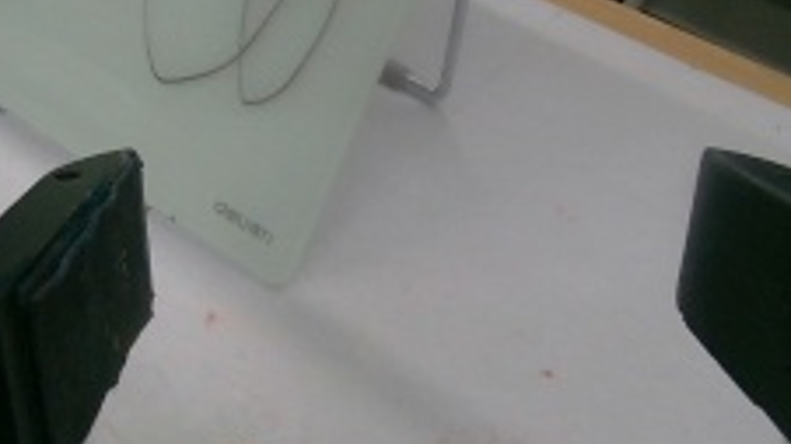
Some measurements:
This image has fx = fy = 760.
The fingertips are four inches off the table.
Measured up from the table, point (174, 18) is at two inches.
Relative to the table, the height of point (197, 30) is two inches.
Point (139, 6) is two inches above the table.
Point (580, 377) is zero inches above the table.
